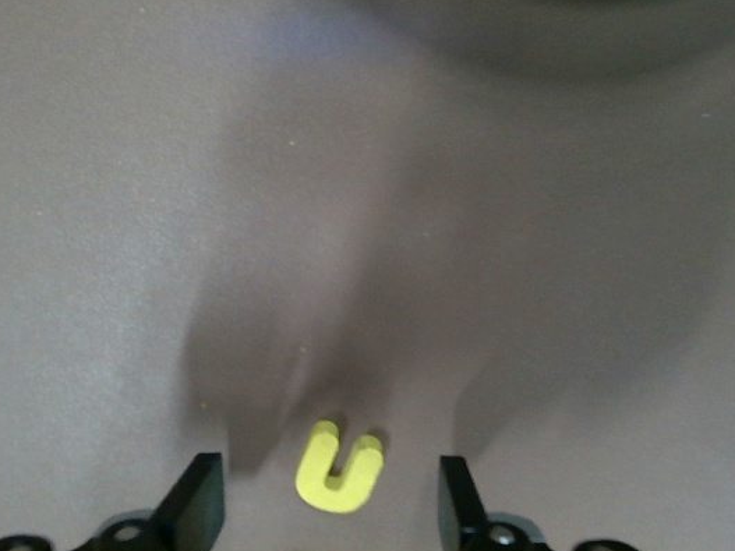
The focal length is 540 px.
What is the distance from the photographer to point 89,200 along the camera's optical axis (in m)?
0.151

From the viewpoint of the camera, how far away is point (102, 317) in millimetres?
157

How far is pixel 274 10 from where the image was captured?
0.145 m

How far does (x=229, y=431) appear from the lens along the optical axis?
0.165m

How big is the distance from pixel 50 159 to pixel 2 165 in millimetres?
13

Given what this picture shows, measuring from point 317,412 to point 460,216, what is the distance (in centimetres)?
7.3

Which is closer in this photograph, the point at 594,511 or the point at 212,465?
the point at 212,465

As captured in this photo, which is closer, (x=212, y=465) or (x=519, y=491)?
(x=212, y=465)

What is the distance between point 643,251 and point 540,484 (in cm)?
8.1

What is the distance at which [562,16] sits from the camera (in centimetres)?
14.8

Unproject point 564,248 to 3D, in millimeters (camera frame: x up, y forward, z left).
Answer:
(8, 161, -59)

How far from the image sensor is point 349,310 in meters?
0.161

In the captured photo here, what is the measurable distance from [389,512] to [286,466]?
0.037 m

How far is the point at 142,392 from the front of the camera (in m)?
0.161

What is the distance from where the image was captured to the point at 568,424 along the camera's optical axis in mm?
171

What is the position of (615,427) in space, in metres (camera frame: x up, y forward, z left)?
(-0.049, 0.172, -0.080)

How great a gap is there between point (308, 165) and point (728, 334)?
14.1cm

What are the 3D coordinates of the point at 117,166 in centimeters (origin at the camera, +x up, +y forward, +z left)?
(3.0, 15.0, 6.9)

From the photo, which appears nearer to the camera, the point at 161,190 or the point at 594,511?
the point at 161,190

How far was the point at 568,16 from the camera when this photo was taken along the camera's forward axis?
14.8 centimetres

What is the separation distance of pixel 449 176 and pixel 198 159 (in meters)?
0.071
